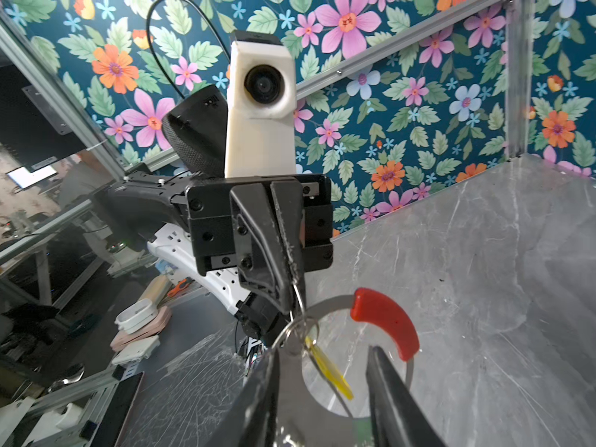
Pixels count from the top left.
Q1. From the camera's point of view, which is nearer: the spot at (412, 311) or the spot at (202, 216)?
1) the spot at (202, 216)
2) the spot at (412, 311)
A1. 1

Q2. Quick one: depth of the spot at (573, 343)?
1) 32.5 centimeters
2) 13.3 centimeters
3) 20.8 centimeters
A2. 1

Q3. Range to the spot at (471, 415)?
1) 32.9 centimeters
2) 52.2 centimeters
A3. 1

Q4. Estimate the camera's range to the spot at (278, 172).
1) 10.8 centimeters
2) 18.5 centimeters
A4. 2

